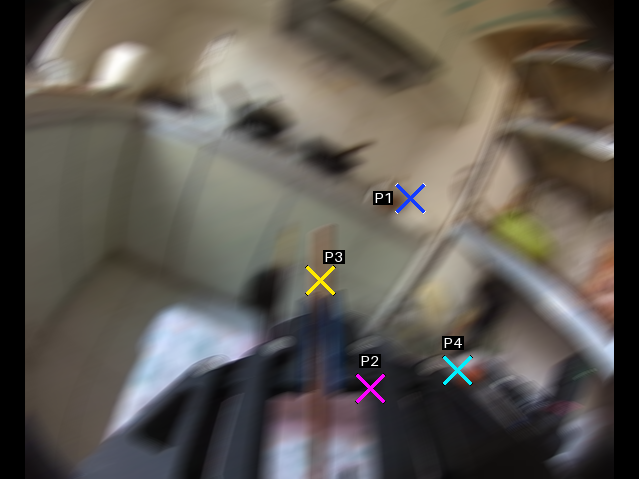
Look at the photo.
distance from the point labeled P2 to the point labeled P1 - 149.4 centimetres.
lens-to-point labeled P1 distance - 140.0 centimetres.
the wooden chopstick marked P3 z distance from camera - 12.3 centimetres.
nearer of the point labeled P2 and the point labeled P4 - The point labeled P2.
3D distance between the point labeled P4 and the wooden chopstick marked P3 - 59.6 centimetres.
